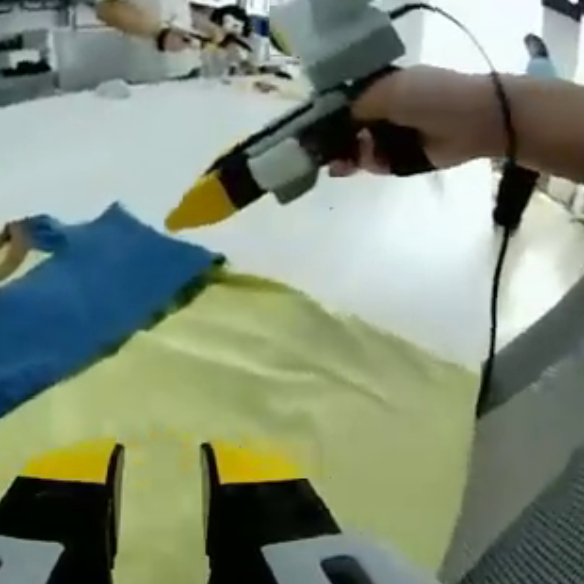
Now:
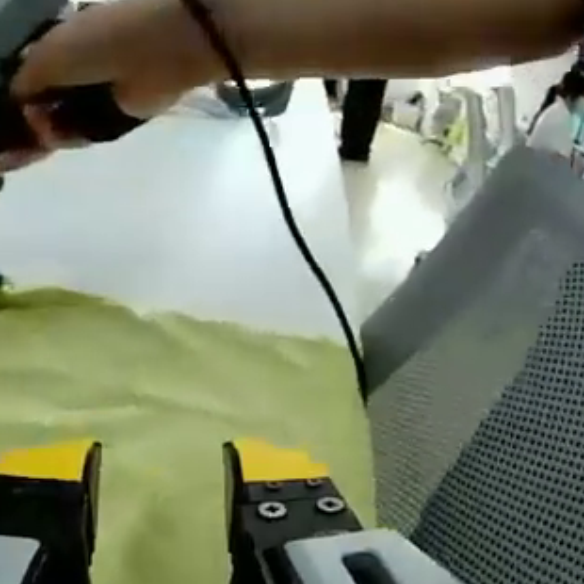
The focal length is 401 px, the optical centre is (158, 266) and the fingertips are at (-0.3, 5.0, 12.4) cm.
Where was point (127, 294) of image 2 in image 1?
[319, 294]
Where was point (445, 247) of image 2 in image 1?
[558, 309]
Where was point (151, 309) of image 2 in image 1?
[338, 310]
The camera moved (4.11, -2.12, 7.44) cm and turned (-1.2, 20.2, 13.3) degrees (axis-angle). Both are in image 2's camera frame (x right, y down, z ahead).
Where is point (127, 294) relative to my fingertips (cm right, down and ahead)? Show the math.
Same point in image 1: (319, 294)
Lens distortion: too large to triangulate
Estimated depth ≈ 27.8 cm
Right of the camera = (x - centre x) · depth / focal length = (127 - 158) · 27.8 / 401 = -2.1 cm
Down from the camera = (y - centre y) · depth / focal length = (294 - 266) · 27.8 / 401 = 1.9 cm
Offset = (right, down, depth) - fingertips = (-2.1, 1.9, 27.8) - (-0.3, 5.0, 12.4) = (-1.8, -3.1, 15.4) cm
Would closing now pinch that exact spot? no
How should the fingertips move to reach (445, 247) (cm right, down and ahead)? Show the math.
Same point in image 1: (558, 309)
Lens distortion: too large to triangulate
Estimated depth ≈ 20.3 cm
Right of the camera ≈ 18.0 cm
Down from the camera ≈ -1.2 cm
Offset = (right, down, depth) - fingertips = (18.0, -1.2, 20.3) - (-0.3, 5.0, 12.4) = (18.3, -6.2, 7.9) cm
Would closing now pinch that exact spot? no
